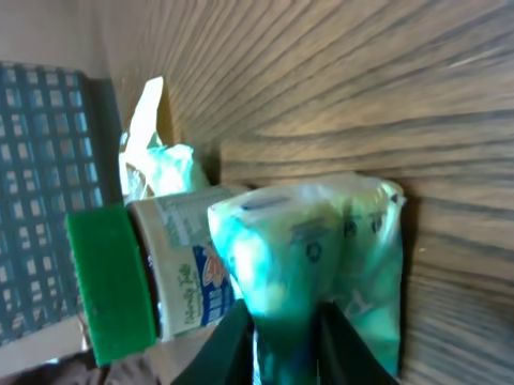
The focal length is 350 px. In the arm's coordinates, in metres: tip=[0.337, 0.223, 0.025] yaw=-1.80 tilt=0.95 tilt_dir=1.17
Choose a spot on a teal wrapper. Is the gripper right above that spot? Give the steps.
Teal wrapper: at (306, 235)
Where the gripper would land: (384, 278)
Offset right in the image ≈ 0.008 m, after correcting for the viewing angle (in raw pixels, the point is left of the landing spot)
Offset up in the image ≈ 0.028 m
Image right, in the arm's axes = (cos(yaw), sin(yaw)) = (cos(-1.80), sin(-1.80)) = (-0.227, -0.974)
Image up, in the arm's axes = (-sin(yaw), cos(yaw)) = (0.974, -0.227)
Move = offset right × image right + offset up × image up = 0.008 × (-0.227, -0.974) + 0.028 × (0.974, -0.227) = (0.025, -0.014) m
Target = tip + move = (0.337, 0.223) + (0.025, -0.014) = (0.362, 0.209) m
Distance to move = √(0.025² + (-0.014)²) = 0.029 m
Lined up (within 0.02 m)? 0.029 ≥ 0.02, so no
